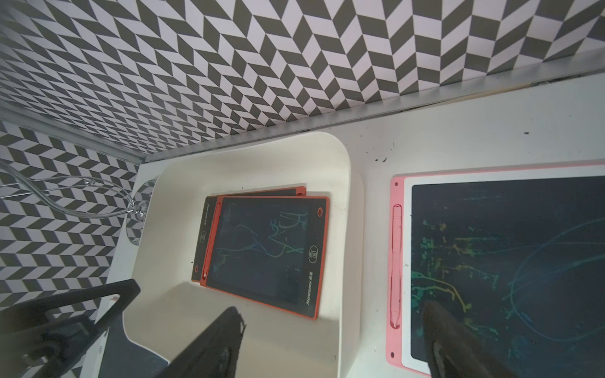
Tell me the distance between pixel (207, 179) and the pink-framed tablet at (491, 261). I need it in inches.
16.9 in.

If I'm looking through this camera, how far away is pixel (492, 31)? I need it in inches.
8.1 in.

How far does pixel (97, 113) lie from the point of view of this shot? I need it in inches.
17.4 in.

Please estimate how far pixel (222, 321) lies from pixel (334, 83). I need it in inches.
11.3 in.

I'm wondering how far pixel (492, 31) is from pixel (97, 113). I need it in inches.
26.4 in.

For pixel (334, 83) and the pink-framed tablet at (491, 261), how much farther from the camera is the first? I need it in inches.
3.4 in.

What distance is pixel (459, 68) from the camera at? I need it in inches.
9.7 in.

Which has more distance from the camera: pixel (222, 321) or pixel (283, 257)?
Pixel (283, 257).

